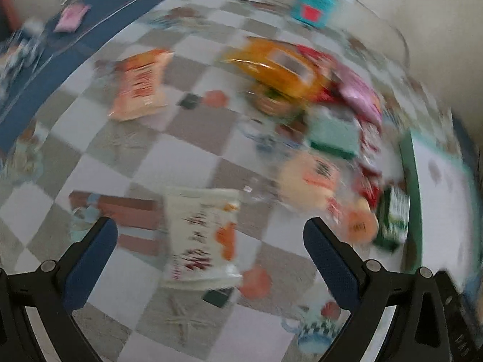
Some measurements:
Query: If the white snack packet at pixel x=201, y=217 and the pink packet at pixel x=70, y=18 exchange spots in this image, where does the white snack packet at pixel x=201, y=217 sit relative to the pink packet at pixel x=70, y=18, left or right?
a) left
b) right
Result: a)
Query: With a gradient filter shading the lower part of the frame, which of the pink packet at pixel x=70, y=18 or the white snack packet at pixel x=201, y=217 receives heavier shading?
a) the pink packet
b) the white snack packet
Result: b)
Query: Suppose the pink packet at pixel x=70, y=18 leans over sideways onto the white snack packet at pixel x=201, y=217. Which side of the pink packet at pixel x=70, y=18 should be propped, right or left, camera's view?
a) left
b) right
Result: b)
